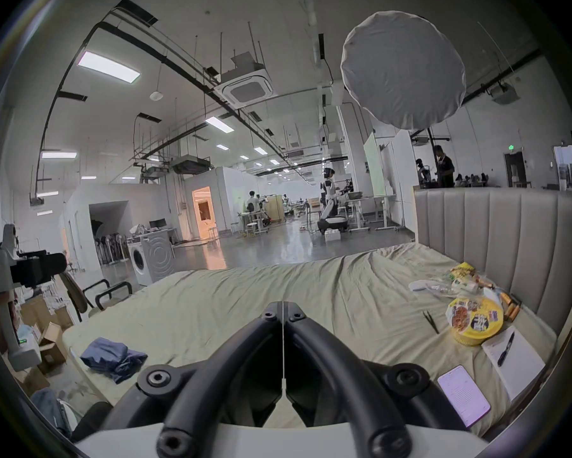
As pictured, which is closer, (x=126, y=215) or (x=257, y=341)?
(x=257, y=341)

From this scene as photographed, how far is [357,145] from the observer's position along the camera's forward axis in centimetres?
538.2

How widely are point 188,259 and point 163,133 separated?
5858 millimetres

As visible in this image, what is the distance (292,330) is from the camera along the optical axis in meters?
0.080

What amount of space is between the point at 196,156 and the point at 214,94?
14.620 ft

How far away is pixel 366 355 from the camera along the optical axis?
14.07 inches

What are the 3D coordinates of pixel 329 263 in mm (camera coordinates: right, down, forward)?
(262, 210, 1052)

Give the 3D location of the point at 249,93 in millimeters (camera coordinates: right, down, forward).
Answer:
(-738, -2740, 2926)

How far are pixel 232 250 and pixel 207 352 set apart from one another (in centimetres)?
422.6

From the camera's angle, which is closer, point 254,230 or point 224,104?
point 224,104

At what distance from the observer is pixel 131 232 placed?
224.4cm

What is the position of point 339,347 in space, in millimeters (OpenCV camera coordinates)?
(22, 49, 62)

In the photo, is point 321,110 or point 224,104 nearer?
point 224,104

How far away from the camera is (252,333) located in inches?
2.88

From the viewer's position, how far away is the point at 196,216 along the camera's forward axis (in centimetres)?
739.4

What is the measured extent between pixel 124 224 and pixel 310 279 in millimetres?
7904

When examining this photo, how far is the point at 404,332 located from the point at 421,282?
29.3 centimetres

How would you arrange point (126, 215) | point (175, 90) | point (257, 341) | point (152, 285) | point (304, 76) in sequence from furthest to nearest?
1. point (126, 215)
2. point (304, 76)
3. point (175, 90)
4. point (152, 285)
5. point (257, 341)

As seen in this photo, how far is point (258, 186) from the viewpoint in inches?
301.75

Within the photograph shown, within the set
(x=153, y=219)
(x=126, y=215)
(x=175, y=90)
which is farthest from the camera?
(x=153, y=219)

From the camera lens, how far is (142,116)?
4.287 meters

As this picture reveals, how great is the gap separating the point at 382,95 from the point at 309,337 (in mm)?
1352

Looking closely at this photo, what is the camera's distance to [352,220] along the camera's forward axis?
4457mm
